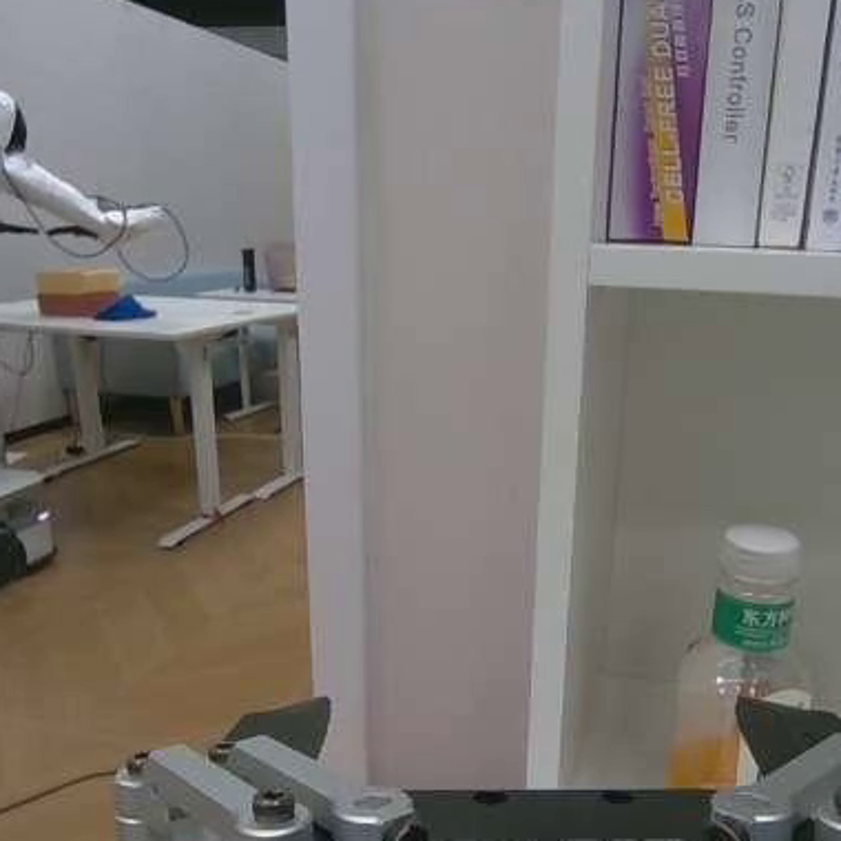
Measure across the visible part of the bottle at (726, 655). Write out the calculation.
Real size: about 5.7 cm
Opposite edges: (686, 653), (796, 661)
Apparent size = sqrt((796 - 686)^2 + (661 - 653)^2) = 110 px
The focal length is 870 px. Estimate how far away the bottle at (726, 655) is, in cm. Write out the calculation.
Distance = focal length * real size / apparent size = 870 * 5.7 / 110 = 45.1 cm
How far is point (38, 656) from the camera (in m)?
2.206
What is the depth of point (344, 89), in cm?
62.7
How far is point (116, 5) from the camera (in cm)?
384.8
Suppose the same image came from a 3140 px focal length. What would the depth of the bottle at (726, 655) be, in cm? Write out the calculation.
Distance = focal length * real size / apparent size = 3140 * 5.7 / 110 = 162.7 cm
